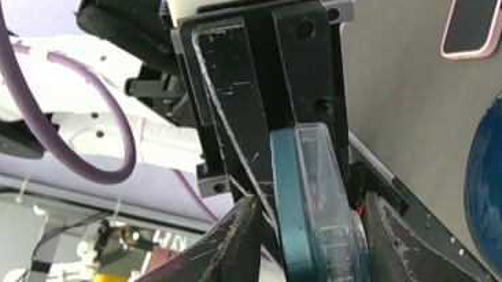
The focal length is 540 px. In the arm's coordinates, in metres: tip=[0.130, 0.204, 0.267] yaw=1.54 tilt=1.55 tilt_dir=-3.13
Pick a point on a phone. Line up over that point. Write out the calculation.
Phone: at (294, 252)
Going straight down, the gripper lands at: (312, 205)
Error right in the image ≈ 0.000 m
Error up in the image ≈ -0.015 m
Image right, in the arm's axes = (cos(yaw), sin(yaw)) = (cos(1.54), sin(1.54)) = (0.031, 1.000)
Image up, in the arm's axes = (-sin(yaw), cos(yaw)) = (-1.000, 0.031)
Move = error right · image right + error up · image up = 0.000 · (0.031, 1.000) + (-0.015) · (-1.000, 0.031) = (0.015, 0.000) m
Target = tip + move = (0.130, 0.204) + (0.015, 0.000) = (0.145, 0.204) m
Length of the move = √(0.015² + 0.000²) = 0.015 m
Already lined up (within 0.02 m)? 0.015 < 0.02, so yes
